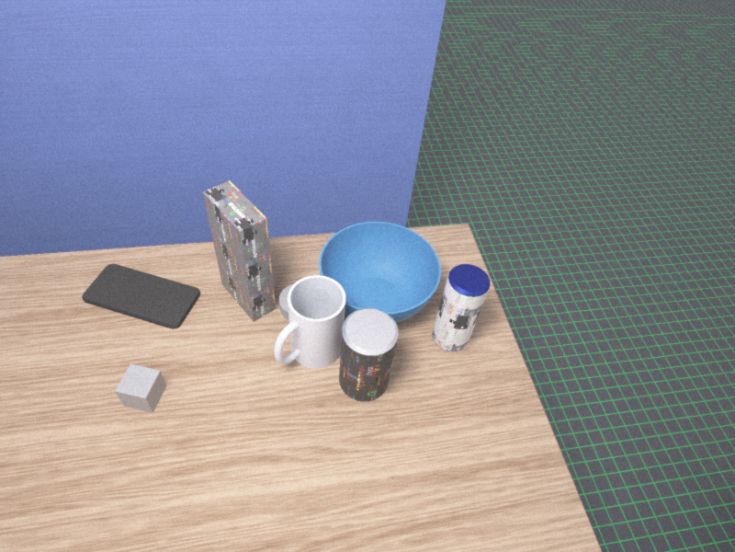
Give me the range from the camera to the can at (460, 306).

67.4cm.

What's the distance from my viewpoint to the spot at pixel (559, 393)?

150.0cm.

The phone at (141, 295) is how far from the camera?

76.9cm.

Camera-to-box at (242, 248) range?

64.6cm.

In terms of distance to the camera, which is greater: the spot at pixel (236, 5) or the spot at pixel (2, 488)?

The spot at pixel (236, 5).

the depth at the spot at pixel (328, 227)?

137.2cm.

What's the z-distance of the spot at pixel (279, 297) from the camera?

77.2cm.

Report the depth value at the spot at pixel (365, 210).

134.7cm.

